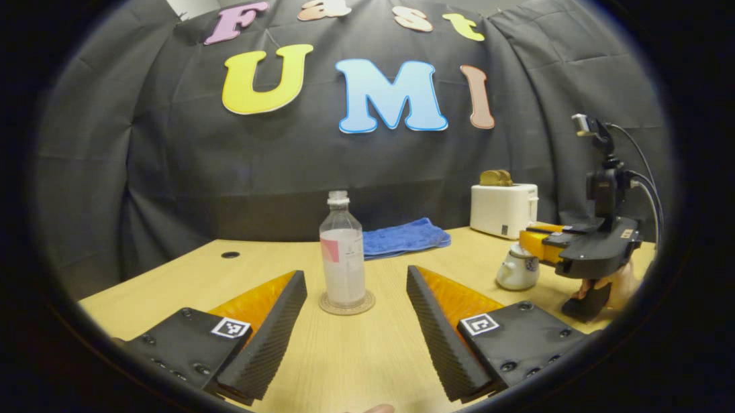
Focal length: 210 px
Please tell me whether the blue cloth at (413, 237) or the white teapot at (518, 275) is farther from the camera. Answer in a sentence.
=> Of the pair the blue cloth at (413, 237) and the white teapot at (518, 275), the one farther out is the blue cloth.
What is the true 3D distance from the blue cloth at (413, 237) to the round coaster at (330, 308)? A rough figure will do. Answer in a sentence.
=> Going straight from the blue cloth at (413, 237) to the round coaster at (330, 308) covers 350 millimetres.
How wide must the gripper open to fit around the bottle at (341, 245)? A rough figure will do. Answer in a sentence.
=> The breadth of the bottle at (341, 245) is about 59 millimetres.
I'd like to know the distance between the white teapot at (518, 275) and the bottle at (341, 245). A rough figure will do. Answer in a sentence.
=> The actual distance between the white teapot at (518, 275) and the bottle at (341, 245) is close to 290 millimetres.
